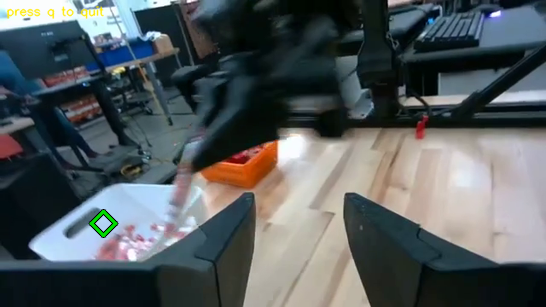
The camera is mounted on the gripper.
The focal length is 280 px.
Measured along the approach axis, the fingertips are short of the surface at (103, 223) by 26.9 centimetres.
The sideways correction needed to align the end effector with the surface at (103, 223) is 28.0 centimetres to the left.
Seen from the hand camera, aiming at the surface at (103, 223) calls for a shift down.
